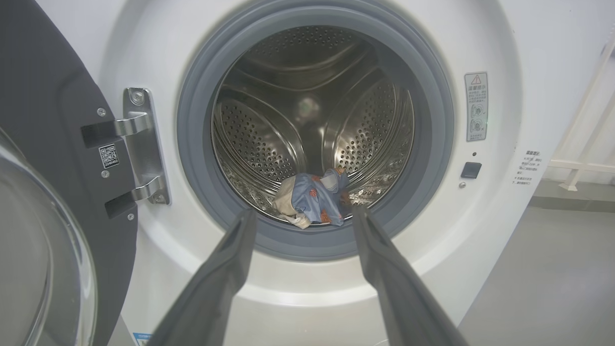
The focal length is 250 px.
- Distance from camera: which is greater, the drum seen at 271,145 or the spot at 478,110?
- the drum seen at 271,145
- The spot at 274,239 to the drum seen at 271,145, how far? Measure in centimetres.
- around 27.3 cm
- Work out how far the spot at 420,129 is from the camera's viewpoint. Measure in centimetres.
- around 30.1 cm
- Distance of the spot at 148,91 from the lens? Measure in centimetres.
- around 24.4 cm
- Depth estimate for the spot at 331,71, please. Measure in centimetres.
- around 51.5 cm
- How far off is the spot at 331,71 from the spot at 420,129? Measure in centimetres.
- around 28.2 cm
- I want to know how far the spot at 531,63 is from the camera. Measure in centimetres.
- around 23.6 cm
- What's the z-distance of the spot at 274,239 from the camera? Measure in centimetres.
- around 35.0 cm
